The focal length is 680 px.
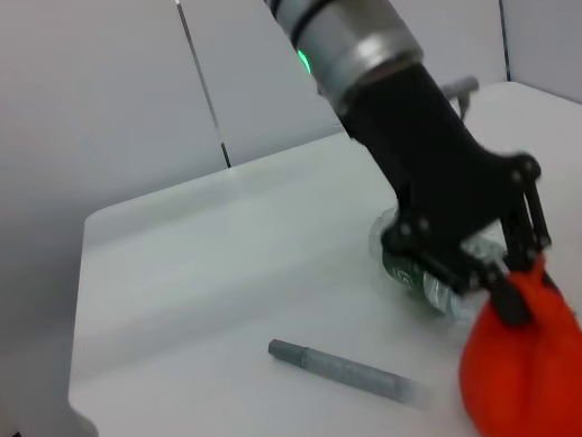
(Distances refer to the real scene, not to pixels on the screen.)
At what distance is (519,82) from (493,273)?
24.82 inches

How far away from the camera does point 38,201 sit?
85.4 cm

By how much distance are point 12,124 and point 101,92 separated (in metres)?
0.108

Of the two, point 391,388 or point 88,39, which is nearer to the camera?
point 391,388

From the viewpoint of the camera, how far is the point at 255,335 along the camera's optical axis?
536mm

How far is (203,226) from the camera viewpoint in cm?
74.6

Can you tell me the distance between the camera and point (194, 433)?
45.3cm

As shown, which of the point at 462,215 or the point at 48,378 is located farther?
the point at 48,378

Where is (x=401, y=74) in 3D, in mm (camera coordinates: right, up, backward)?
(60, 78, -369)

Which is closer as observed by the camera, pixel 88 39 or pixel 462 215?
pixel 462 215

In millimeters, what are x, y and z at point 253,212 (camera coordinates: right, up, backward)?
(-42, 6, -749)

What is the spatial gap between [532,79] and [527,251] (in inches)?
23.16

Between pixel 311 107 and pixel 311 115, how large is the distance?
0.037 ft

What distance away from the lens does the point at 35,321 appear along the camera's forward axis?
0.913 metres

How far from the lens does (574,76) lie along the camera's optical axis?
0.796m

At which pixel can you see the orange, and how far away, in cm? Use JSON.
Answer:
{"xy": [544, 383], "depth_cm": 33.7}

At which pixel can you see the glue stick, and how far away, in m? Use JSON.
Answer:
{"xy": [343, 370], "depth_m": 0.459}

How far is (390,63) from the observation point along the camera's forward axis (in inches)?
14.45

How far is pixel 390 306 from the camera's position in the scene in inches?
20.78
